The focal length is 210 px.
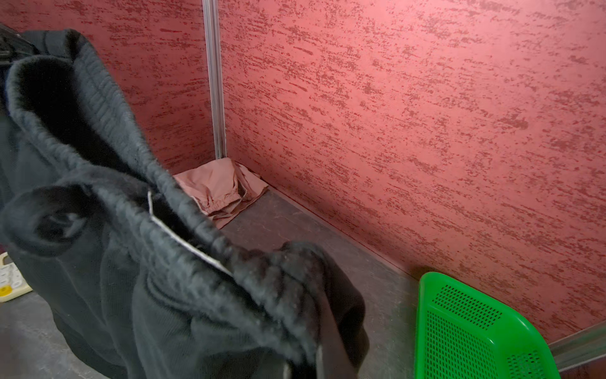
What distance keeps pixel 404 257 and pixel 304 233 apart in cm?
31.9

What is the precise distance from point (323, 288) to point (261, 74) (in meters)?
0.717

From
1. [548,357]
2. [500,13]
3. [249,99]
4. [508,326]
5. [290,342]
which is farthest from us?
[249,99]

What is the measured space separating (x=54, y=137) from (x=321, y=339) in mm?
165

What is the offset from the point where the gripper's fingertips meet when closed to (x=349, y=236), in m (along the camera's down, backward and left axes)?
(0.122, -0.660, -0.181)

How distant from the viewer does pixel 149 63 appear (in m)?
0.626

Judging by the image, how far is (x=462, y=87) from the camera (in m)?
0.416

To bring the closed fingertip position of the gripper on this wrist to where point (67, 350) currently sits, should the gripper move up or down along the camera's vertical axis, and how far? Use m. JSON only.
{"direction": "down", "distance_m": 0.250}

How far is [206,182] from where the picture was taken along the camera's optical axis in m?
0.786

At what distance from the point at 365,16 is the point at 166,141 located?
2.346 ft

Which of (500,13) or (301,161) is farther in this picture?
(301,161)

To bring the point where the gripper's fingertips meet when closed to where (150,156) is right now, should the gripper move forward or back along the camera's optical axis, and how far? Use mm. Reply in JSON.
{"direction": "forward", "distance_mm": 19}

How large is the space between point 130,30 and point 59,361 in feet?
2.322

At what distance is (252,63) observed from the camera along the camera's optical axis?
2.257ft

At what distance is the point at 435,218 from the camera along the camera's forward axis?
0.553m

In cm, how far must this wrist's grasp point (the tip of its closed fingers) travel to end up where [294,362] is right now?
3.2

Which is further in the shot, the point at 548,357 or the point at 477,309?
the point at 477,309

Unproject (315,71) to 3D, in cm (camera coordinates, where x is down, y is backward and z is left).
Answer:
(-28.3, -57.3, -4.5)

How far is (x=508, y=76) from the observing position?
1.230ft

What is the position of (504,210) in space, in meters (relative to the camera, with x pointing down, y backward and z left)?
(0.055, -0.461, -0.447)

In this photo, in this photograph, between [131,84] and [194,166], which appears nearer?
[131,84]

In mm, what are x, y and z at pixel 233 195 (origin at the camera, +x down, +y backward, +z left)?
(36, -709, 219)

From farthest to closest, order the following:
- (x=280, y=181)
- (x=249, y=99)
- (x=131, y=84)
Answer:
(x=280, y=181) → (x=249, y=99) → (x=131, y=84)

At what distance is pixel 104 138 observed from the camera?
0.431 feet

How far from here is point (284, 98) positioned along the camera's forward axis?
670 millimetres

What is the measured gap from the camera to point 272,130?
0.758m

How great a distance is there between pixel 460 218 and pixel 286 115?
0.548 m
